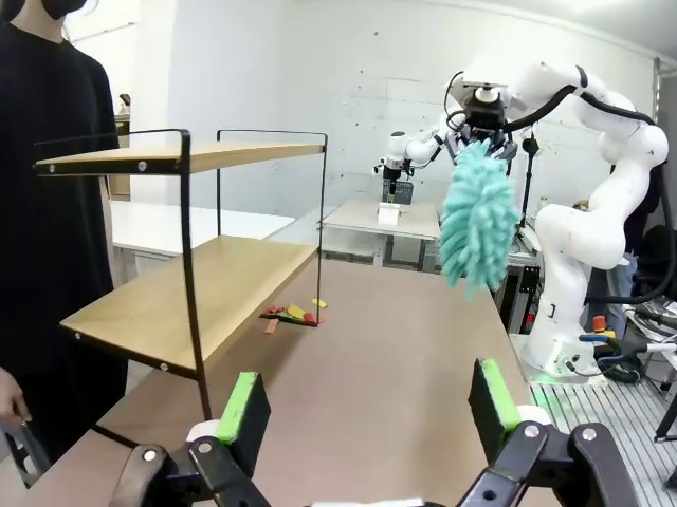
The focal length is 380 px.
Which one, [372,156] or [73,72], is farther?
[372,156]

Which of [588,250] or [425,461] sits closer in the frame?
[425,461]

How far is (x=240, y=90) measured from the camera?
252.8 centimetres

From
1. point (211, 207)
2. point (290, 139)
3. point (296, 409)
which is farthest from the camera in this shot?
point (290, 139)

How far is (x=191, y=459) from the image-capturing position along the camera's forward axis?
90 millimetres

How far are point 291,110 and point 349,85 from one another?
58.4 cm

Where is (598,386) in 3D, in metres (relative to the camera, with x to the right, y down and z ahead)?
(0.638, 0.313, 0.756)

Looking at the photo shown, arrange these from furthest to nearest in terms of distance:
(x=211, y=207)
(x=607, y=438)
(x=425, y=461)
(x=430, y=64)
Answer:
1. (x=430, y=64)
2. (x=211, y=207)
3. (x=425, y=461)
4. (x=607, y=438)

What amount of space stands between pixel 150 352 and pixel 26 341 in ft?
1.15

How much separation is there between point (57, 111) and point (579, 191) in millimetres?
3720

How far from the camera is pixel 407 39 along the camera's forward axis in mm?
2977

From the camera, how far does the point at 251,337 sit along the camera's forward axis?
67.1cm

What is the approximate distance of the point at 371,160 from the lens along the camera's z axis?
3.36 metres

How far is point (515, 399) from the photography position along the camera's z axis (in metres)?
0.54

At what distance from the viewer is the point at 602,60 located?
2.65m

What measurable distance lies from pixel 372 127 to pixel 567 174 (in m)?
1.85

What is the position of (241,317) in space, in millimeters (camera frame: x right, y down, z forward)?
(-107, 64, 408)

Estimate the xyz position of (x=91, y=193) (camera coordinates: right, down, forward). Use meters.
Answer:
(-0.480, -0.127, 0.628)

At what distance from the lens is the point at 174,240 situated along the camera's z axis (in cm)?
122.9

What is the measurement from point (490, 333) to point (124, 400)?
0.68 m

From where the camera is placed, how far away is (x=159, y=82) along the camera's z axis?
1700 mm

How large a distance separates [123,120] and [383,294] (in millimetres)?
1923

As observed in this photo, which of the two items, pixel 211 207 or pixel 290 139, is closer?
pixel 211 207
